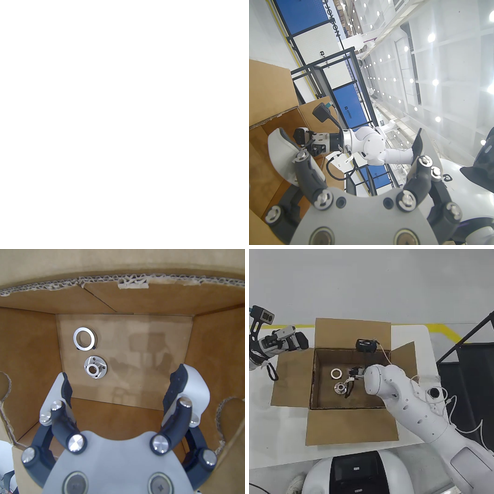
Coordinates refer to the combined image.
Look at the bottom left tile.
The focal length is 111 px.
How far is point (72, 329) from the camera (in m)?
0.25
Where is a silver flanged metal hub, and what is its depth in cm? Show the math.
Pixel: (101, 365)
Edge pixels: (87, 358), (104, 375)
Size in the image = √((104 - 87)² + (375 - 358)²) = 24 px
Physical size ≈ 5.6 cm
Distance = focal length × physical size / size in the image = 111 × 5.6 / 24 = 25.9 cm
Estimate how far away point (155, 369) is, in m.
0.24
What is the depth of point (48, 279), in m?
0.08
